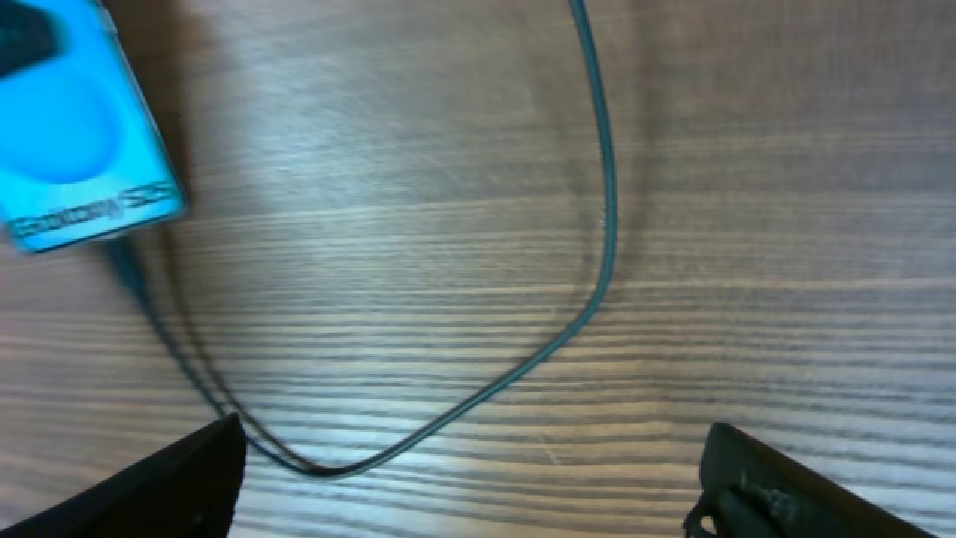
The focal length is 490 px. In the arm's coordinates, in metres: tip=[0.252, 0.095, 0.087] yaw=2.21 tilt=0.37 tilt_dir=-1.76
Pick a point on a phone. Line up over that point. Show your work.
Phone: pixel (87, 178)
Going straight down, the gripper lands at: (539, 317)
Error right in the image ~ -0.186 m
Error up in the image ~ 0.053 m
Image right, in the arm's axes = (cos(yaw), sin(yaw)) = (cos(2.21), sin(2.21)) = (-0.597, 0.803)
Image up, in the arm's axes = (-sin(yaw), cos(yaw)) = (-0.803, -0.597)
Move = error right * image right + error up * image up = -0.186 * (-0.597, 0.803) + 0.053 * (-0.803, -0.597) = (0.068, -0.181) m
Target = tip + move = (0.252, 0.095) + (0.068, -0.181) = (0.320, -0.086) m
Length of the move = sqrt(0.068**2 + (-0.181)**2) = 0.193 m
Already lined up (within 0.02 m)? 0.193 >= 0.02, so no
